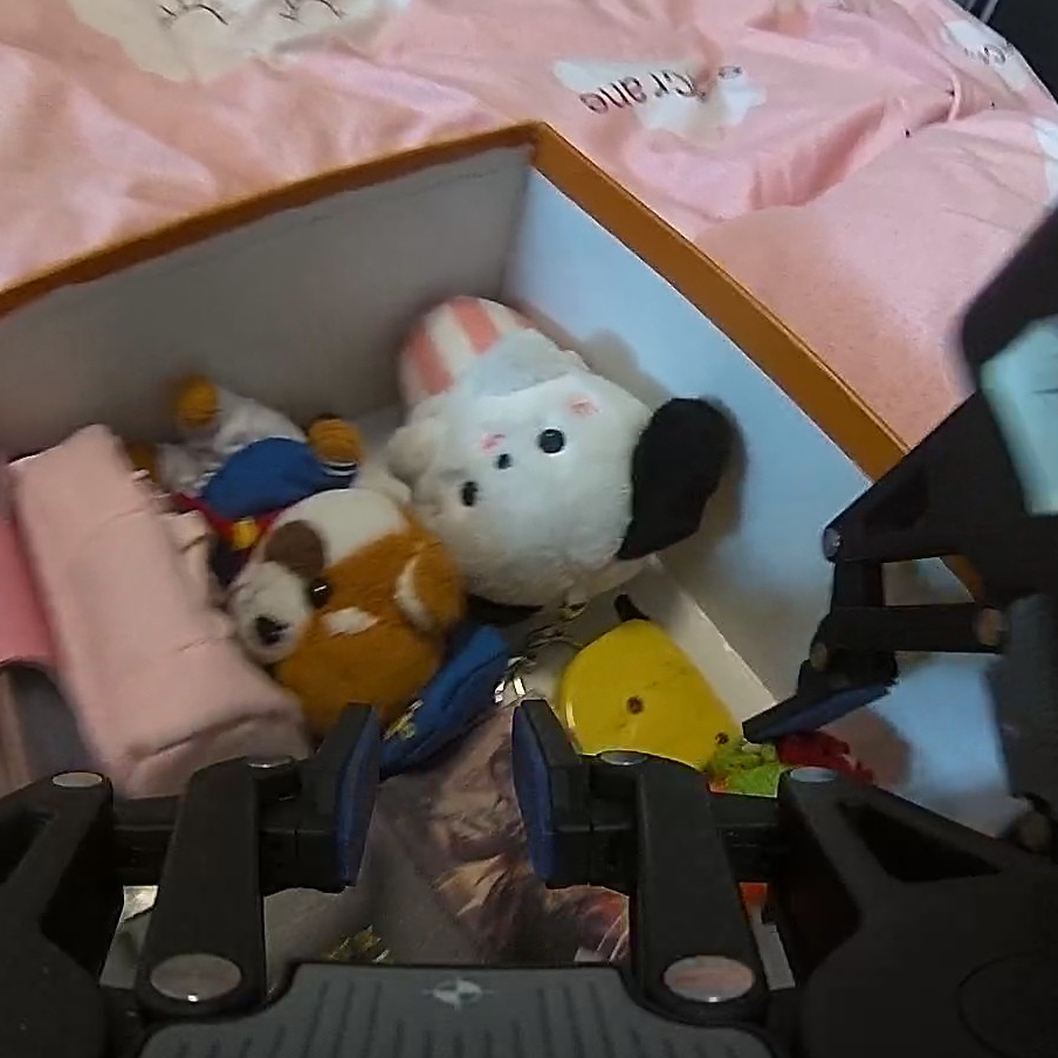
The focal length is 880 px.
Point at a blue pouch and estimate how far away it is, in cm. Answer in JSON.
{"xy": [453, 694], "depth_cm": 21.9}
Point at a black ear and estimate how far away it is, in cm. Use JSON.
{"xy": [679, 475], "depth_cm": 23.9}
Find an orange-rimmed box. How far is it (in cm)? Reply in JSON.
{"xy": [687, 249], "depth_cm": 22.7}
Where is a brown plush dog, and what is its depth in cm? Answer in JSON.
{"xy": [345, 600], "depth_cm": 21.5}
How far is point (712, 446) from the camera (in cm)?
24.1
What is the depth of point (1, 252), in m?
0.290
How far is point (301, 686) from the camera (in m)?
0.214
